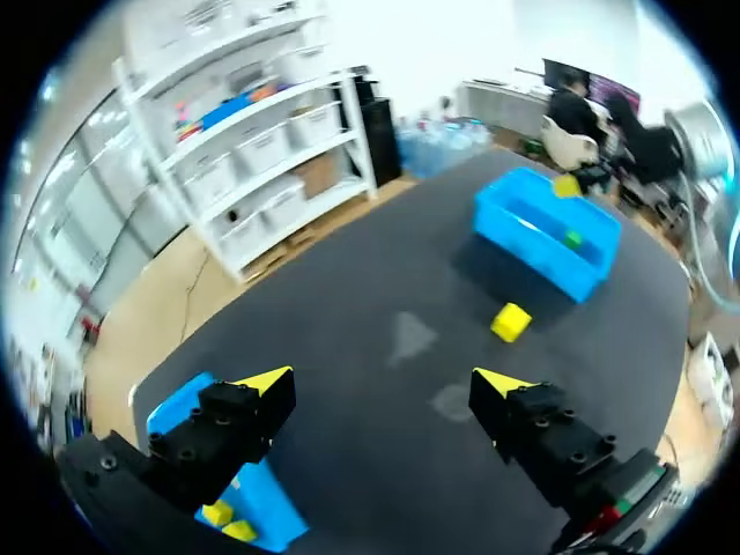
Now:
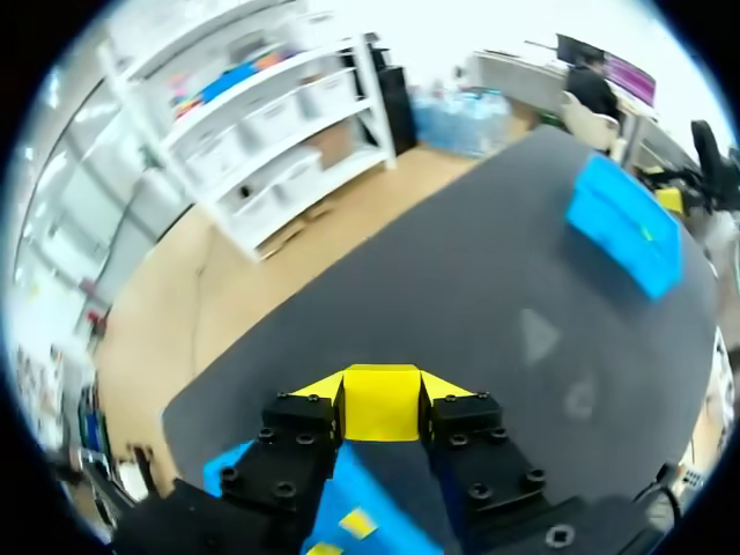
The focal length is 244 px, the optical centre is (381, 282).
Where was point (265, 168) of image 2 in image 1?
[254, 195]
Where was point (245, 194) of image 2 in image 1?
[234, 218]
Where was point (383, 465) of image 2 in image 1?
hidden
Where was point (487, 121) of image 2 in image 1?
[467, 151]
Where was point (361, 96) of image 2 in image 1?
[345, 128]
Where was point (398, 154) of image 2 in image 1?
[379, 184]
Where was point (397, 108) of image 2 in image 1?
[382, 139]
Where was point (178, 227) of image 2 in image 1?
[176, 243]
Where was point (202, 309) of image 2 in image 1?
[191, 321]
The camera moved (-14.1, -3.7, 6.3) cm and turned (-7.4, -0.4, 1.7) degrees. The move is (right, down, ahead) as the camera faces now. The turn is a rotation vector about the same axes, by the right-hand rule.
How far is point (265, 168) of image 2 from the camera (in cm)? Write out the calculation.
Same point in image 1: (254, 195)
Lens distortion: too large to triangulate
Depth by eye: about 123.1 cm
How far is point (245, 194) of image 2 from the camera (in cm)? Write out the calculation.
Same point in image 1: (234, 218)
Lens distortion: too large to triangulate
Depth by eye: about 104.4 cm
